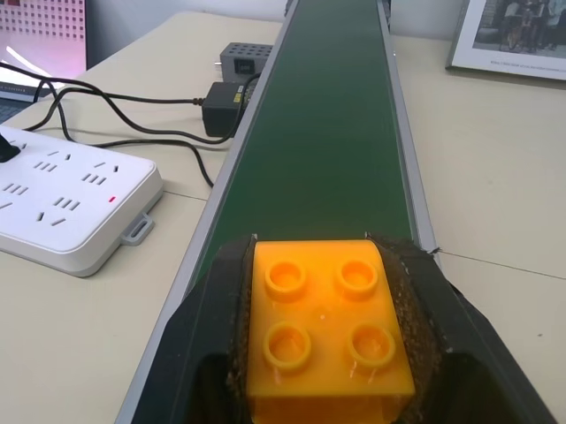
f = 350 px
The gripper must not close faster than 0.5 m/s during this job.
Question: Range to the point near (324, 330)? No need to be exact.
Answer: Approximately 72 mm.

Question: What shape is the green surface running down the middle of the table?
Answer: It is a long, straight rectangular strip.

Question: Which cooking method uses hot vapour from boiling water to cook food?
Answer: Steaming

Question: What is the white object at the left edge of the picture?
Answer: It is a power strip with several sockets.

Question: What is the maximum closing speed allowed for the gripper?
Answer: 0.5 m/s

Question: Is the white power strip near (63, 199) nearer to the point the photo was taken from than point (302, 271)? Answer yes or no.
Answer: No.

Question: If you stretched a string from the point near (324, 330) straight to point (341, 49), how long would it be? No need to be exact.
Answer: Approximately 272 mm.

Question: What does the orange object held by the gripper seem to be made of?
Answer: It seems to be made of shiny plastic.

